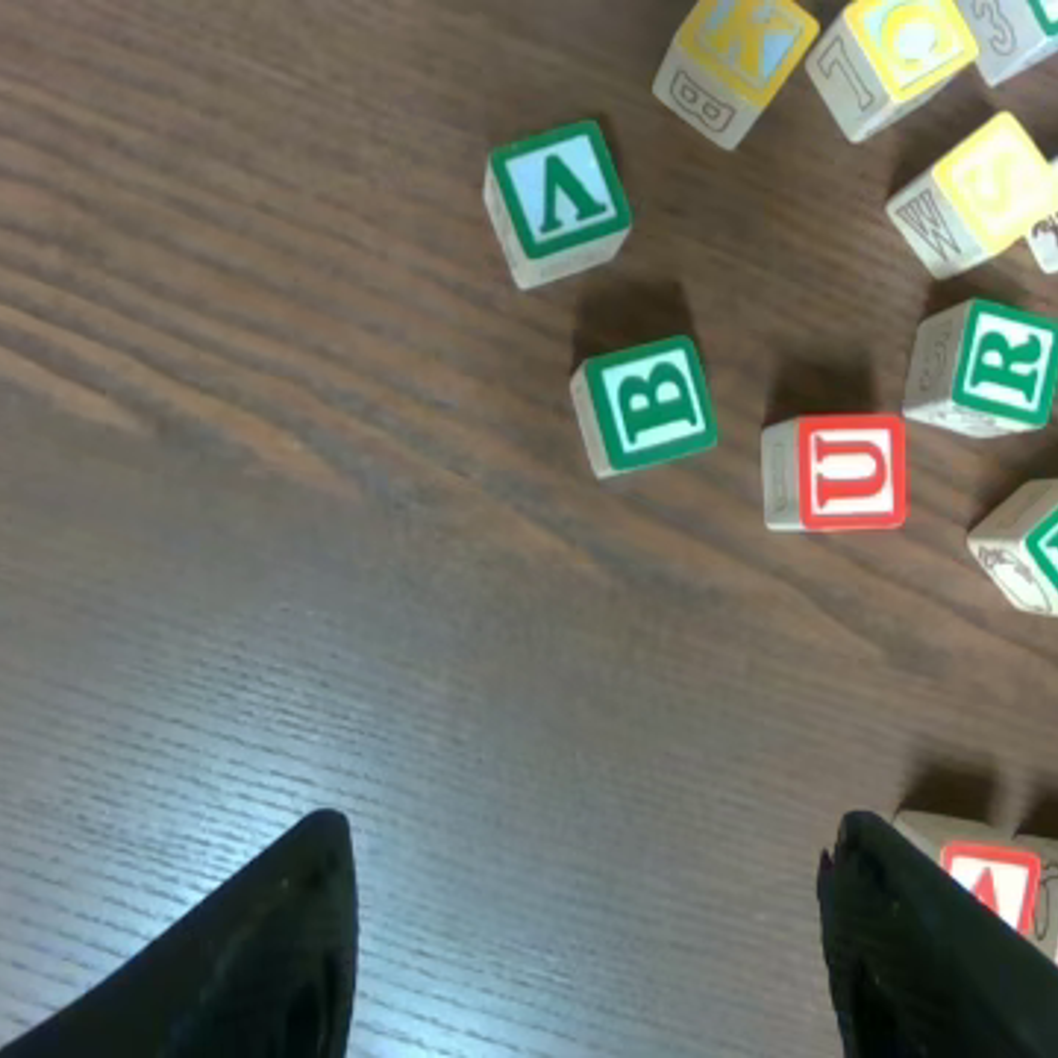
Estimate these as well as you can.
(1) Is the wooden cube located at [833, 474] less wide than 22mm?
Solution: Nope.
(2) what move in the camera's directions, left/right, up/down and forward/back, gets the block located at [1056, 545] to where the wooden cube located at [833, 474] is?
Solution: Left by 64mm, up by 19mm, back by 9mm.
